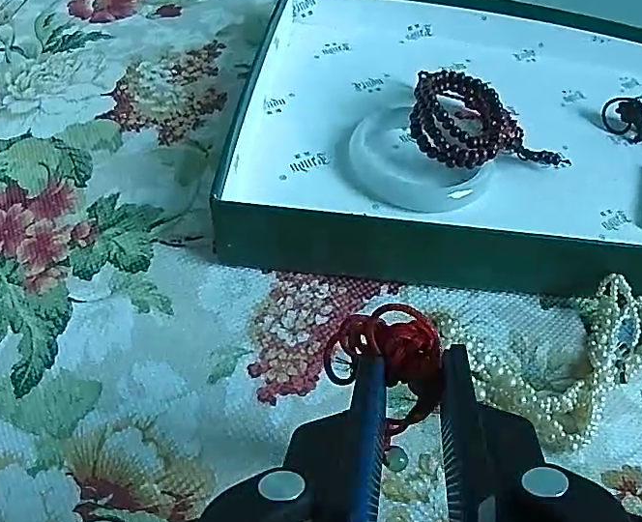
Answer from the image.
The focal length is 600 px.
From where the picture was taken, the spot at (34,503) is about 166 millimetres away.
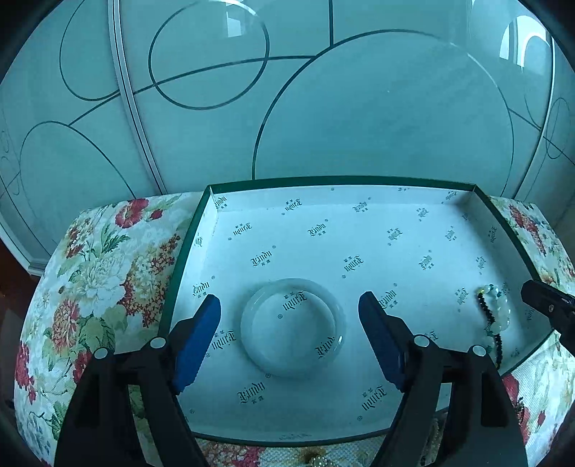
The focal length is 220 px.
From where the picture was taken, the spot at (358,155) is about 274 millimetres away.
